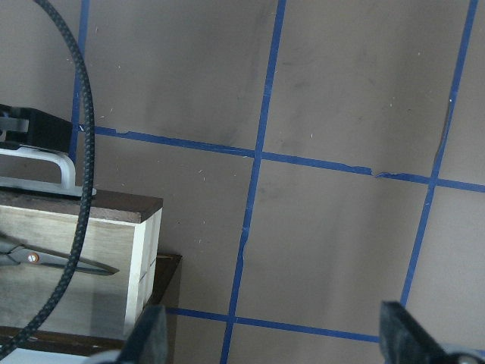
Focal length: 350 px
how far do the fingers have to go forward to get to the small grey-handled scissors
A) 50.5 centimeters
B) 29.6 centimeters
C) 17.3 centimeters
C)

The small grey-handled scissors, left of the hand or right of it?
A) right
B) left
B)

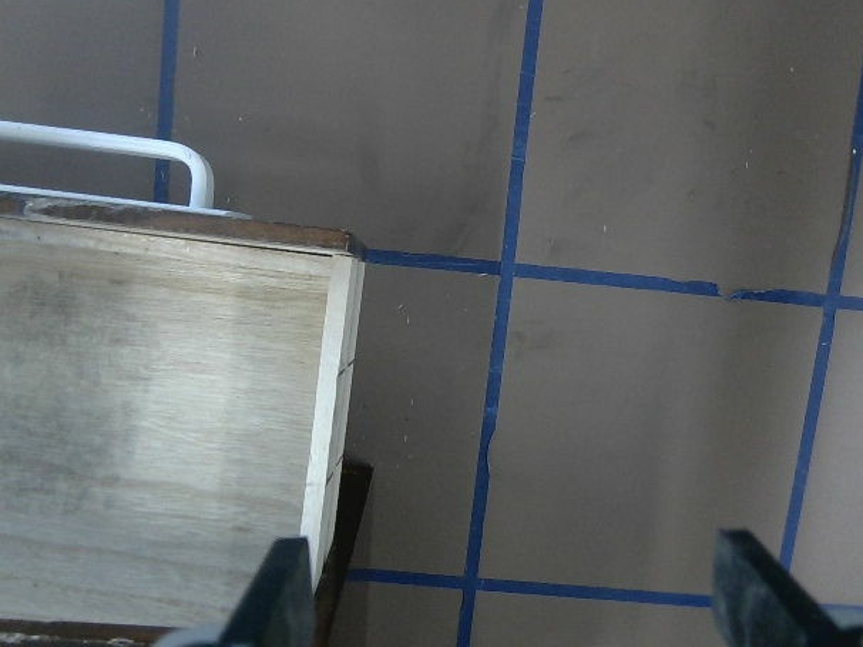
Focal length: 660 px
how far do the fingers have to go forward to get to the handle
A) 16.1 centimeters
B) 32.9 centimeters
A)

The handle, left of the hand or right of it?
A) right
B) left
B)

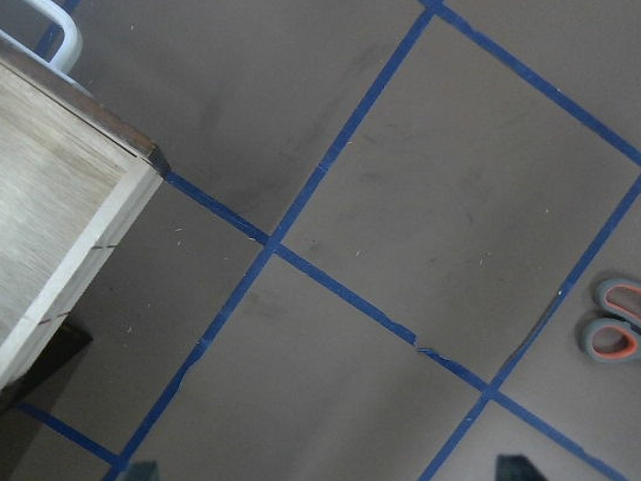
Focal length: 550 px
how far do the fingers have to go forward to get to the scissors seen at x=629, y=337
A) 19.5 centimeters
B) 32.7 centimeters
B)

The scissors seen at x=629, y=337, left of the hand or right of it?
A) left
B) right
B)

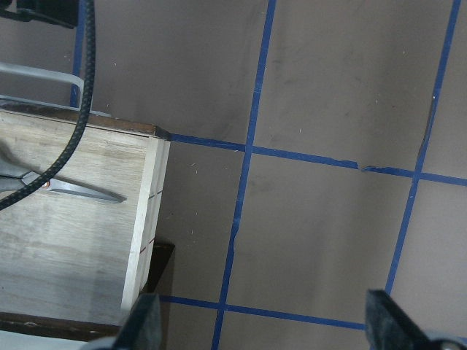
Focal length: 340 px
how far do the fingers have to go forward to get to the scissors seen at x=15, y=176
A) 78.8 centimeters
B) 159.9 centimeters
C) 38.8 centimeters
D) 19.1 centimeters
D)

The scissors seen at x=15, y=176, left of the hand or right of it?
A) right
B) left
B)

